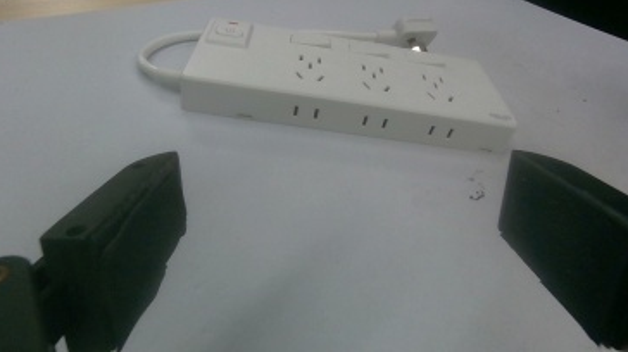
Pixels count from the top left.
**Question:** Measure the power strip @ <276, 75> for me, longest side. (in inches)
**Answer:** 8 in

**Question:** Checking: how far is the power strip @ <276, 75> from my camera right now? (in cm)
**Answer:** 24 cm

